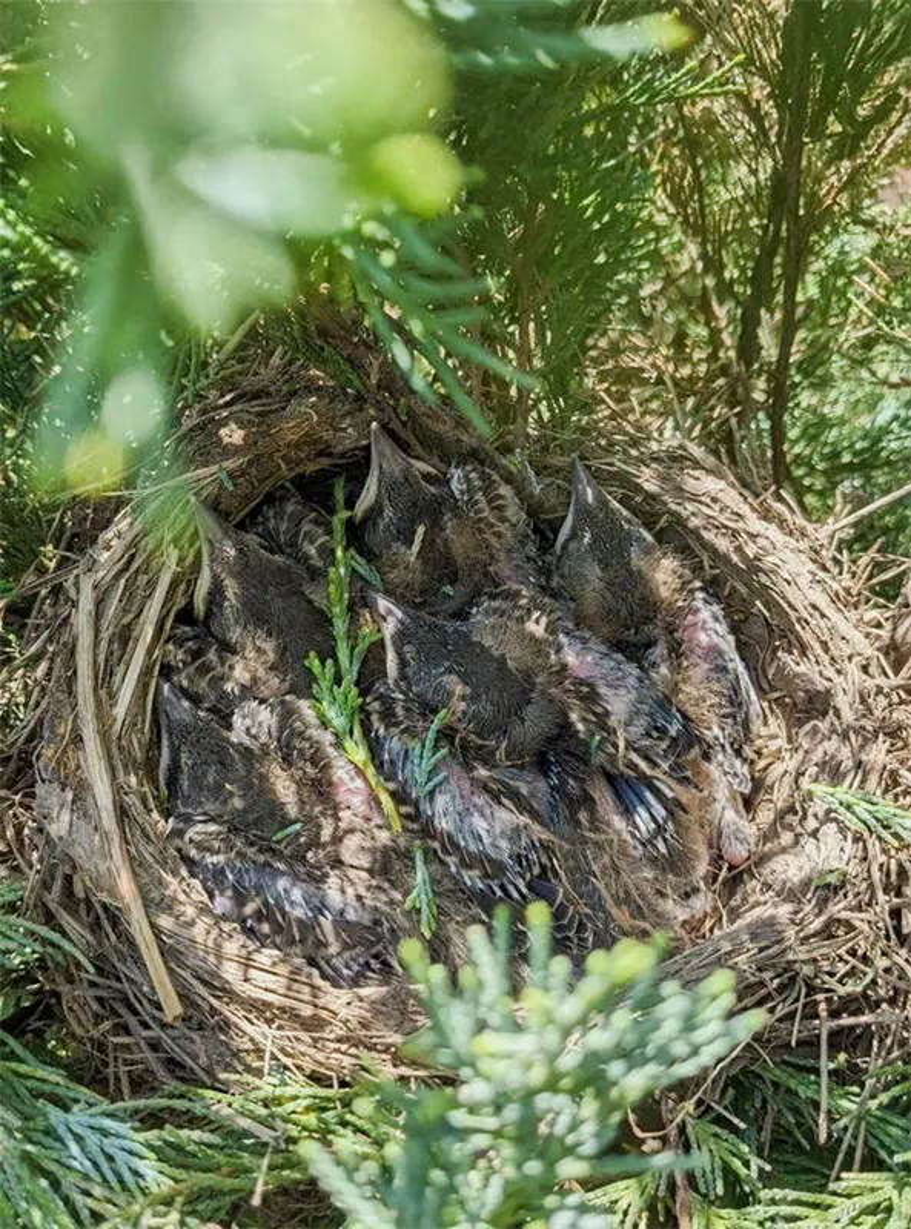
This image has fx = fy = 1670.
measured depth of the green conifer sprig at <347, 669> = 29.4 cm
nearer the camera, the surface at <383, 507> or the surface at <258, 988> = The surface at <258, 988>
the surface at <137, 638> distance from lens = 28.7 cm
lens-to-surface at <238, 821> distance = 28.2 cm
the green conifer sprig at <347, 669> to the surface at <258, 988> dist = 6.1 cm
